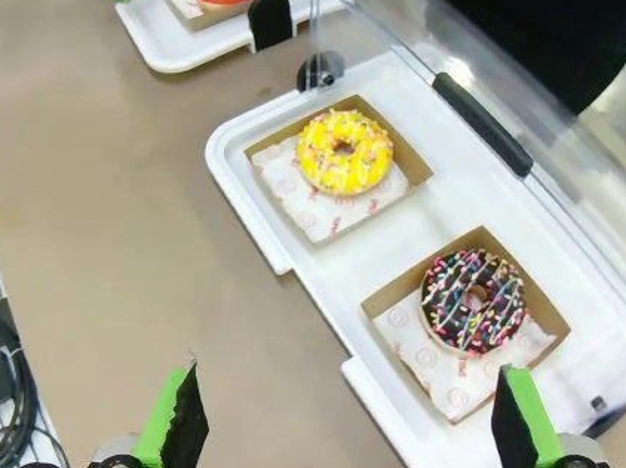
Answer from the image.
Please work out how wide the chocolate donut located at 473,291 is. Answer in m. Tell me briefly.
About 0.088 m.

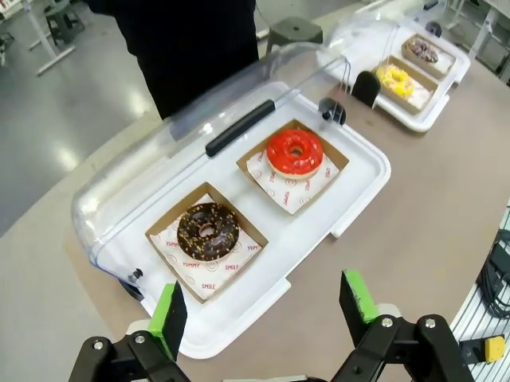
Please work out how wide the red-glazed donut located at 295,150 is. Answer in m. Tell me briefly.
About 0.094 m.

